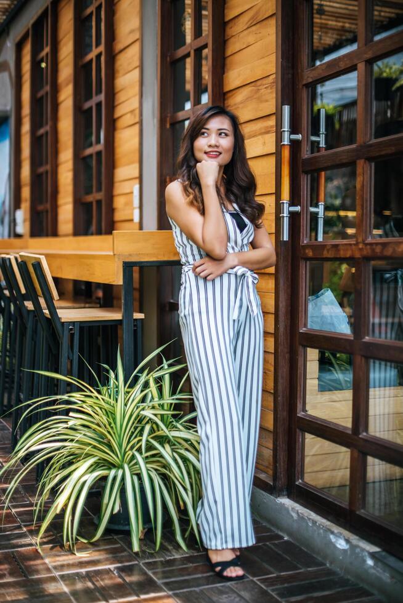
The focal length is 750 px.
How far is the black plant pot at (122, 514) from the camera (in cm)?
307.6
